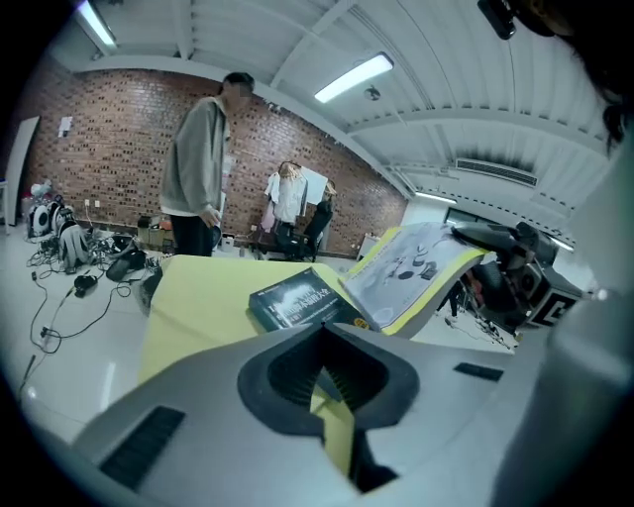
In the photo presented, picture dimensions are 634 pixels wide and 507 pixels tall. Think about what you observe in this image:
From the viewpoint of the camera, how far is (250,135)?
1820mm

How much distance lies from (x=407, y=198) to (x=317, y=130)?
3.91 metres

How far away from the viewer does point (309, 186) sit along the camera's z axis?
227.0 centimetres

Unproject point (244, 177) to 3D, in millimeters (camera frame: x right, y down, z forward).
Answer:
(-1168, -1160, 2055)

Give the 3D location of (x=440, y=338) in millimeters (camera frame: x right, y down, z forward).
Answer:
(1730, 1235, 1624)

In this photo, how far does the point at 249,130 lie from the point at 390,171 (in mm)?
3566

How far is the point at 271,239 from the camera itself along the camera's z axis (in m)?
2.65

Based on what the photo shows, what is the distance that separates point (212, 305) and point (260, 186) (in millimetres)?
2428

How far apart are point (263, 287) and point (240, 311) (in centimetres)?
11.1

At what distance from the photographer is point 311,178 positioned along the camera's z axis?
223.3cm

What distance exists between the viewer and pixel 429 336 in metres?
1.63

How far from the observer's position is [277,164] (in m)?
2.25

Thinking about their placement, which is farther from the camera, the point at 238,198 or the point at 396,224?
the point at 396,224

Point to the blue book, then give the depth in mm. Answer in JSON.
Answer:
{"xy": [297, 301], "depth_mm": 306}

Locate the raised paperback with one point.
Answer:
[416, 269]

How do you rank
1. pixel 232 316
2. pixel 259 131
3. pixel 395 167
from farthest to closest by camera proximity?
pixel 395 167, pixel 259 131, pixel 232 316

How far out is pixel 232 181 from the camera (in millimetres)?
1981

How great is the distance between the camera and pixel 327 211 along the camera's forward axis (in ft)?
6.76

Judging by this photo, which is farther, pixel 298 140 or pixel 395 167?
pixel 395 167
